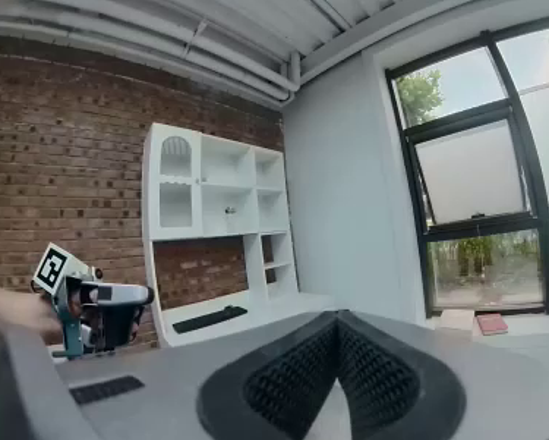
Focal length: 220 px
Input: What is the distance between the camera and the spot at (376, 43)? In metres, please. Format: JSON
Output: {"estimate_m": 1.35}
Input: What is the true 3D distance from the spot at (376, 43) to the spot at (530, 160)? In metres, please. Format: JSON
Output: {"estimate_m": 1.50}
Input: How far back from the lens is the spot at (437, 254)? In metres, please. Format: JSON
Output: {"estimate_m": 1.42}
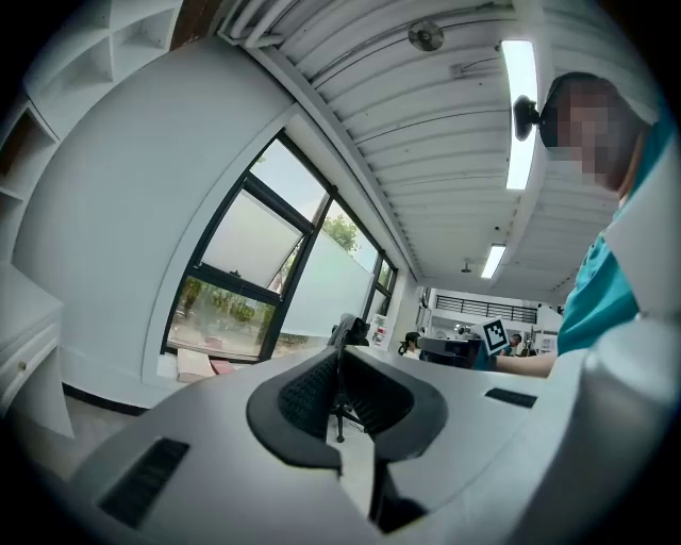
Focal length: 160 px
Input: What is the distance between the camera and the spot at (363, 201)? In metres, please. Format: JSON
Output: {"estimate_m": 2.01}
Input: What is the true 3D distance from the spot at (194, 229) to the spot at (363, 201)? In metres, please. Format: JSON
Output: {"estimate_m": 1.85}
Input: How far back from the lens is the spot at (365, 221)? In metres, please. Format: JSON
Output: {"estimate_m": 2.44}
